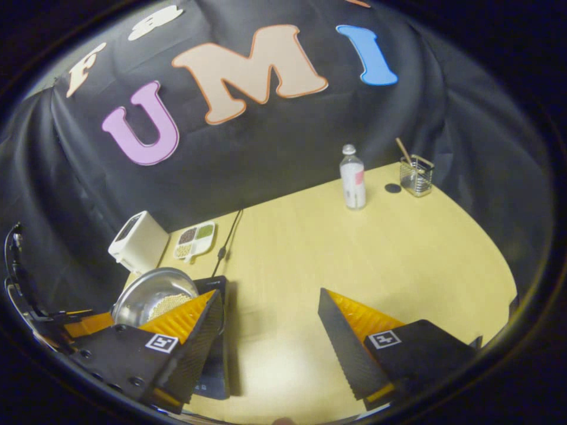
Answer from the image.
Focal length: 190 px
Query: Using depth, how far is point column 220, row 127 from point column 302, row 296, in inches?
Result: 21.6 in
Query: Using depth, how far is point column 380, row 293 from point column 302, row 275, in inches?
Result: 6.8 in
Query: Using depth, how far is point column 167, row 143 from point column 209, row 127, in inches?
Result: 6.1 in
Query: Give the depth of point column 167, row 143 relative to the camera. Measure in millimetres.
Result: 488 mm
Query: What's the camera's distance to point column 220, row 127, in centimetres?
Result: 48.9 cm
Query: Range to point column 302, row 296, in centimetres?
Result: 34.9 cm
